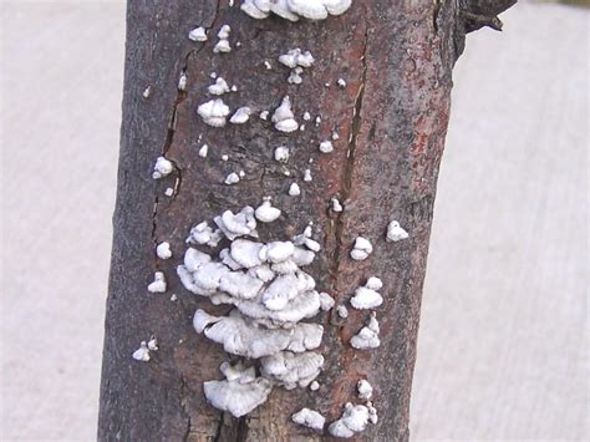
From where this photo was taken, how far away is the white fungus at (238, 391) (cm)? 69.2 centimetres
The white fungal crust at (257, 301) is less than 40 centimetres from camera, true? no
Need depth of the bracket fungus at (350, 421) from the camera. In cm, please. 71.3 centimetres
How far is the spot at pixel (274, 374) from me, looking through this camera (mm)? 676 millimetres
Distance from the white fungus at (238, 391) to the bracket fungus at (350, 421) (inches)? 2.3 inches
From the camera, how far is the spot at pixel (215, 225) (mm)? 678 millimetres
